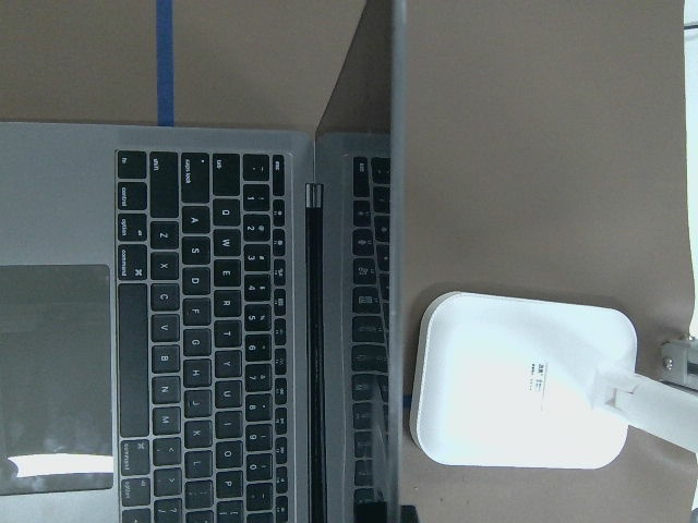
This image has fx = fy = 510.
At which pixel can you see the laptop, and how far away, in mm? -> x=218, y=326, 323 millimeters
